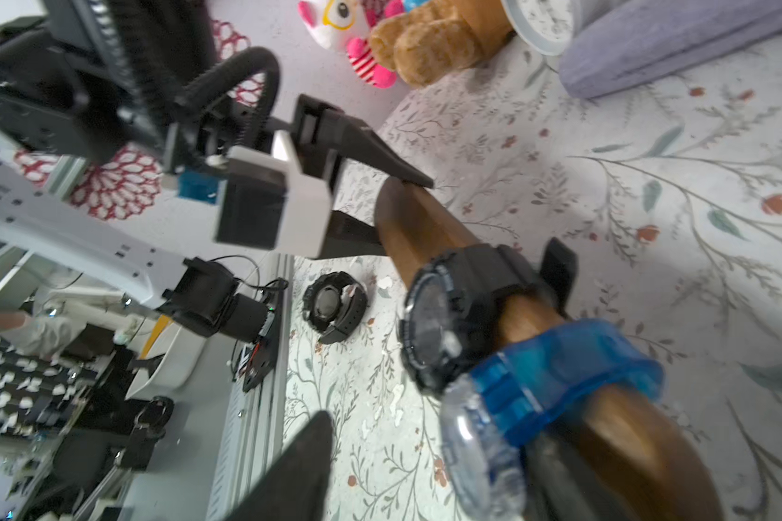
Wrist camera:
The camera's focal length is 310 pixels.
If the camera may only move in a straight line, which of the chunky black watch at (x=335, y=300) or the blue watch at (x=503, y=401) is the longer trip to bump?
the chunky black watch
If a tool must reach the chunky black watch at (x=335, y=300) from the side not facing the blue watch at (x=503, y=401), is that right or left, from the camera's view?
left
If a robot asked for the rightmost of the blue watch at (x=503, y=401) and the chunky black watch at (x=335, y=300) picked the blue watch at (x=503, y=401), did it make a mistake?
no
